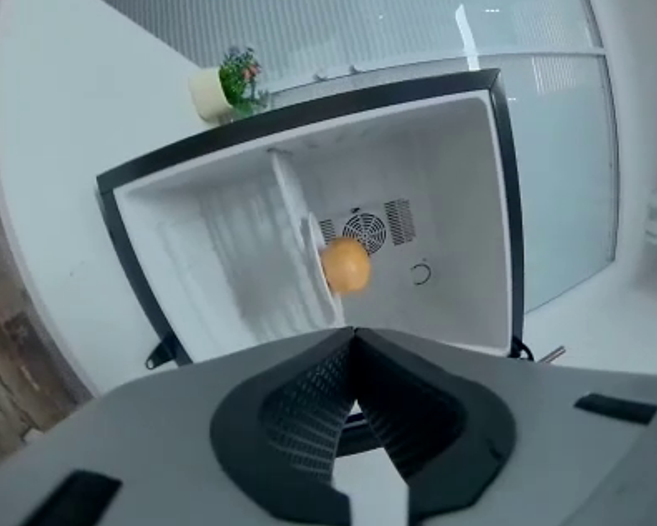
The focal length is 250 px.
- Find the distance between the small potted plant seen at column 237, row 75 and the camera.
- Approximately 46.4 cm.
- Please tell me whether the surface at column 256, row 65 or the surface at column 192, row 185 is farther from the camera.
- The surface at column 256, row 65.
- Taking 30 cm as the threshold, is the surface at column 222, row 127 beyond it from the camera? Return a boolean.
- False
- I'm trying to tell which is farther from the camera, the surface at column 296, row 19 or the surface at column 203, row 282.
- The surface at column 296, row 19.
- the depth at the surface at column 170, row 112?
- Approximately 38.2 cm.
- At what distance from the camera does the surface at column 276, row 153 appear?
- Approximately 24.8 cm.
